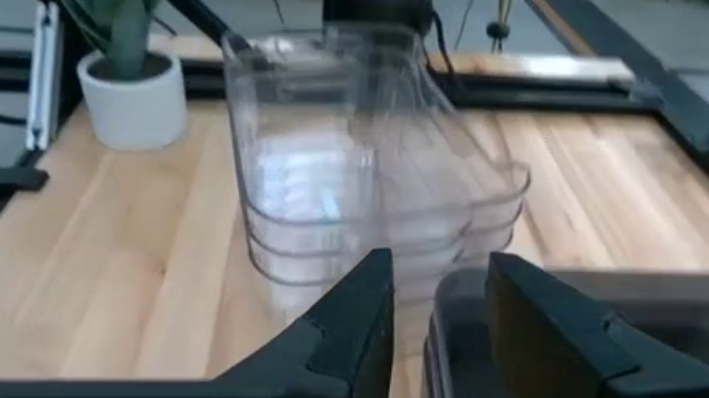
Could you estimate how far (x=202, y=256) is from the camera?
1.491ft

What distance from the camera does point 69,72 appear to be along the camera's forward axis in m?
0.60

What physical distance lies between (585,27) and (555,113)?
9.850 ft

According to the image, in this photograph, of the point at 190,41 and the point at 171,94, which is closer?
the point at 171,94

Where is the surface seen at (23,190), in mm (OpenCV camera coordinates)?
(-299, -8, 504)

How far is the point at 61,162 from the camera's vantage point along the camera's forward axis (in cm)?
54.0

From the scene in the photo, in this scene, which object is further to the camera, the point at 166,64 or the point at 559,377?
the point at 166,64

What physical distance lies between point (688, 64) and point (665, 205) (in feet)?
9.87

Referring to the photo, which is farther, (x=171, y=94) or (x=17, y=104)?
(x=17, y=104)

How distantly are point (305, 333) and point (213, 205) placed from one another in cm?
45.3

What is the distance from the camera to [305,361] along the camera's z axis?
6.3 centimetres

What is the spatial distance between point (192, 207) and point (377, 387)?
45.1cm

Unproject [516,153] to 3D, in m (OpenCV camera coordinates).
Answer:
(0.188, -0.053, 0.599)

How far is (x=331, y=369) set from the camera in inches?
2.40

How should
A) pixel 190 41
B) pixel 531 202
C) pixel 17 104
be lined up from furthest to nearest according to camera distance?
pixel 190 41, pixel 17 104, pixel 531 202

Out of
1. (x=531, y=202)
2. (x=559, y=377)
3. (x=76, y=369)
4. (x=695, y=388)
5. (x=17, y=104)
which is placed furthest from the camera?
(x=17, y=104)

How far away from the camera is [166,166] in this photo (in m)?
0.55

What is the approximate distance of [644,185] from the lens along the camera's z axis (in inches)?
22.29

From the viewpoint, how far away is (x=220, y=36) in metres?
0.61

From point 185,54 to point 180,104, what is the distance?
0.16 m

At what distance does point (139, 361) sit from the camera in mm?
373

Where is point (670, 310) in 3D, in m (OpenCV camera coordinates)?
(0.189, 0.067, 0.304)

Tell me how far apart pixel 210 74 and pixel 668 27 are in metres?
3.71
